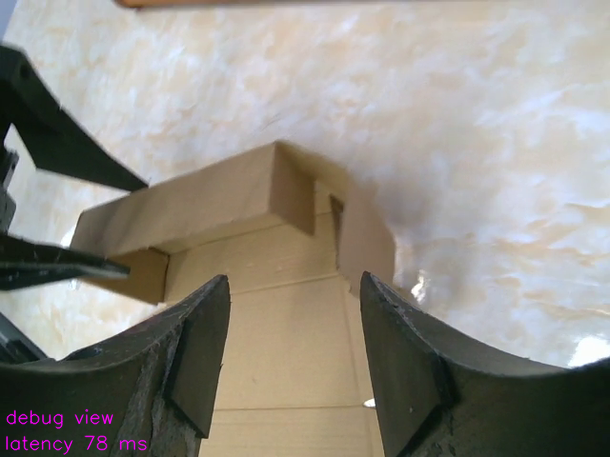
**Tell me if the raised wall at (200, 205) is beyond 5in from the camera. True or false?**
True.

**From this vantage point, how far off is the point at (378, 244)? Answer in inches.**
9.1

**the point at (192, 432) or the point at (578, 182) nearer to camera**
point at (192, 432)

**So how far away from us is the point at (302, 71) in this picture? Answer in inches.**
12.7

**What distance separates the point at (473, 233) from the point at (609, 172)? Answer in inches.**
3.2

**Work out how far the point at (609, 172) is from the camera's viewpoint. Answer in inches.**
8.4

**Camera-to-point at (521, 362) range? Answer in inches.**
2.8

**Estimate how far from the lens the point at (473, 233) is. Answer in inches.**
9.5

